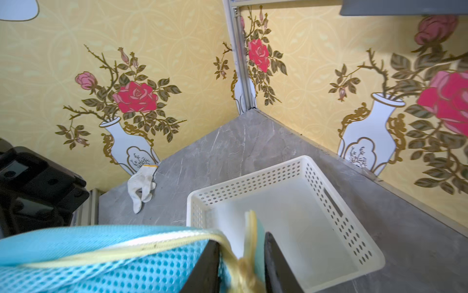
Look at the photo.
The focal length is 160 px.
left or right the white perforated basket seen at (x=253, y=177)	right
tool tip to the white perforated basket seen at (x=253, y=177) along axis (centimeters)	31.3
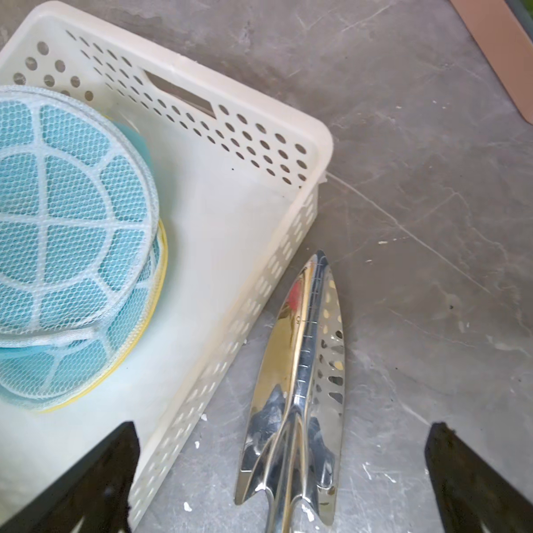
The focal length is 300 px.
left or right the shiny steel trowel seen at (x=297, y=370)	right
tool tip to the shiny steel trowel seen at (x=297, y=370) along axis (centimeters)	9.4
